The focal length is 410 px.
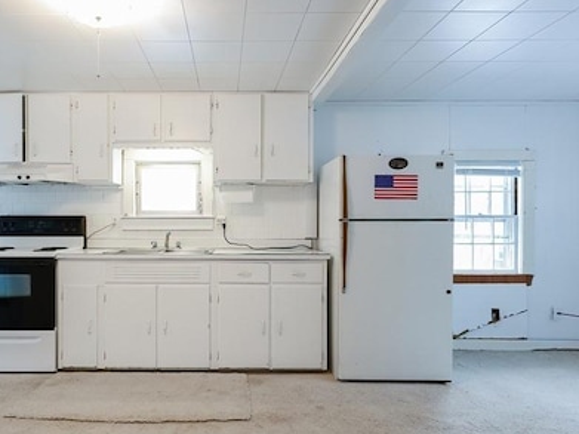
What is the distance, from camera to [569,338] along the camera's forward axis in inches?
178

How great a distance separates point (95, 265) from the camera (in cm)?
319

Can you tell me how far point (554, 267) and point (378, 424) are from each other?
2.87 metres

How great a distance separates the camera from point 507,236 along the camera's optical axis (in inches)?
180

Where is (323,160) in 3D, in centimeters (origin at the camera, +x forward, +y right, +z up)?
(422, 31, 56)

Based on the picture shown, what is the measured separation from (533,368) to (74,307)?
399cm

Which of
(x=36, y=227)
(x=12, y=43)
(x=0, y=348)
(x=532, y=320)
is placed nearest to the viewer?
(x=12, y=43)

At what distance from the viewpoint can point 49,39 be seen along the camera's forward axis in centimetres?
245

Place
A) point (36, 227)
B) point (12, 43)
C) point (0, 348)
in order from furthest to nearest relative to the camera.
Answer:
point (36, 227)
point (0, 348)
point (12, 43)

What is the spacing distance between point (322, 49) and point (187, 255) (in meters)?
1.87

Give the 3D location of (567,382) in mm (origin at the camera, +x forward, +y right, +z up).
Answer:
(3619, 2154, -1318)

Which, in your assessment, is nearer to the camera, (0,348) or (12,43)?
(12,43)

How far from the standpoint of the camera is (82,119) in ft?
11.4

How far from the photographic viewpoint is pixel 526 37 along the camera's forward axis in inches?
116

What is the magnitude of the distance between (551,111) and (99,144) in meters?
4.43

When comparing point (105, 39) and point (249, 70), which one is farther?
point (249, 70)

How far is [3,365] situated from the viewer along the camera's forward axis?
2987 mm

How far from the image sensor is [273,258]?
3421mm

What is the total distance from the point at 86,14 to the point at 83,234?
221cm

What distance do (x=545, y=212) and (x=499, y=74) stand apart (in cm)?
163

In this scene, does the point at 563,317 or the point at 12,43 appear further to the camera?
the point at 563,317

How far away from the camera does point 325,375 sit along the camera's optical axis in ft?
11.3

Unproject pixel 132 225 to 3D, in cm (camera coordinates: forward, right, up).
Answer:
(381, -156, -9)
